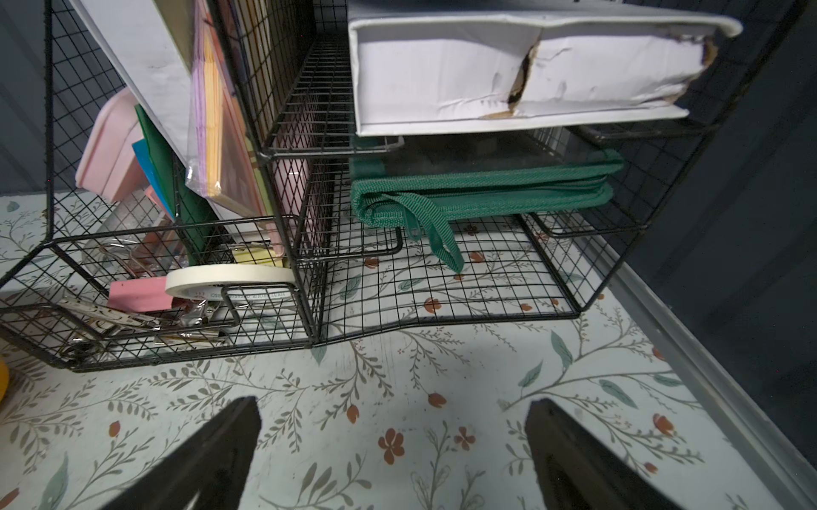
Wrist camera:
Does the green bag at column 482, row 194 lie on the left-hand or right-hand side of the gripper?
right

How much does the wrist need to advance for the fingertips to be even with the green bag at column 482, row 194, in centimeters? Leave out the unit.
10.7

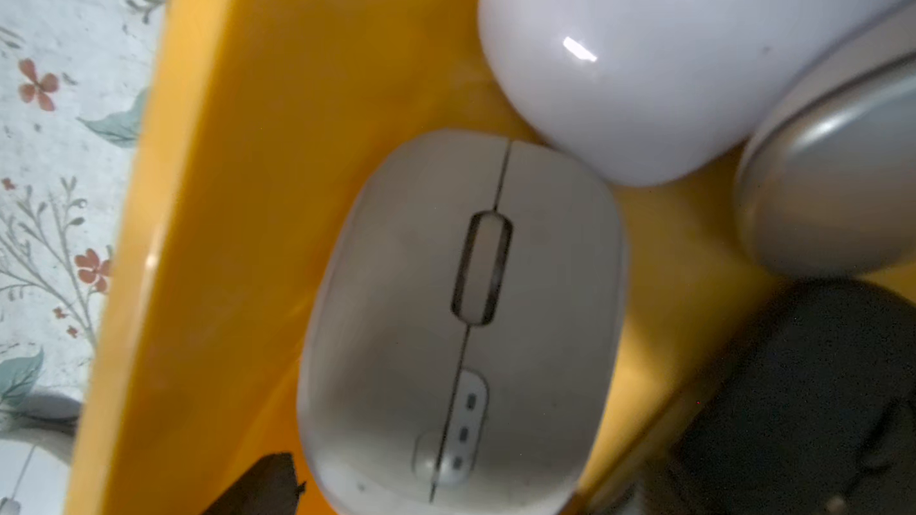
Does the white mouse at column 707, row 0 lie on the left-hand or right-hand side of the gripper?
right

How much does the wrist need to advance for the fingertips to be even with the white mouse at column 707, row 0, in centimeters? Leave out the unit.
1.3

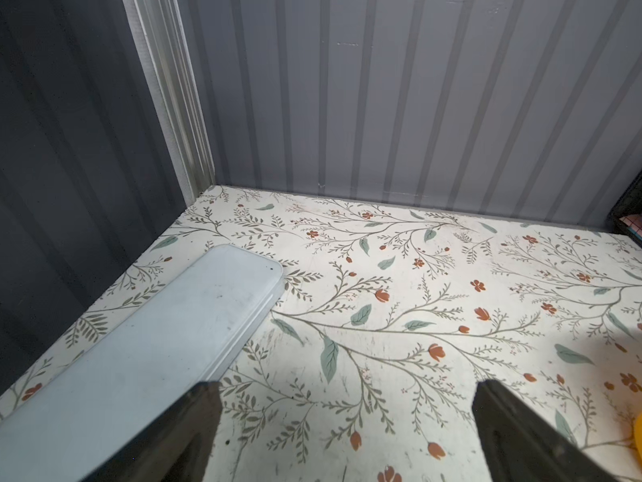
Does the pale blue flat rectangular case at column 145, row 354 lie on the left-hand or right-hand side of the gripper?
left

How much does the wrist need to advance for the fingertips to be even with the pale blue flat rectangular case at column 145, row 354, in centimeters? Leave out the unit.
7.8

